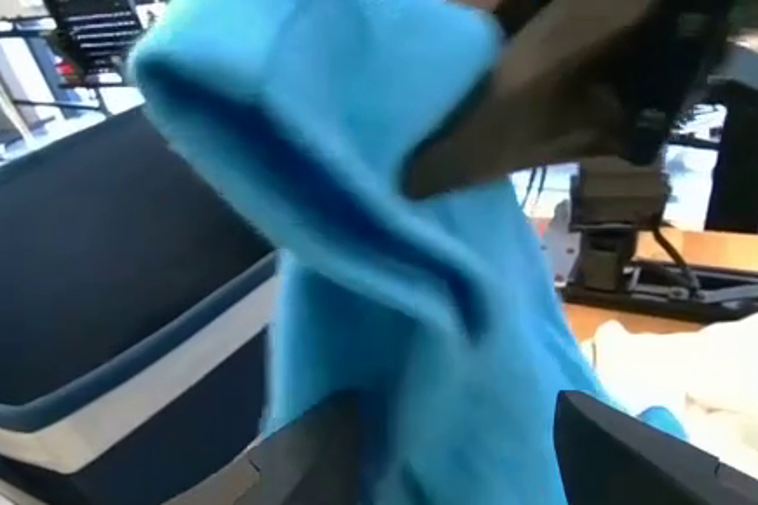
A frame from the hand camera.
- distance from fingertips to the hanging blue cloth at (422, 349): 1.6 centimeters
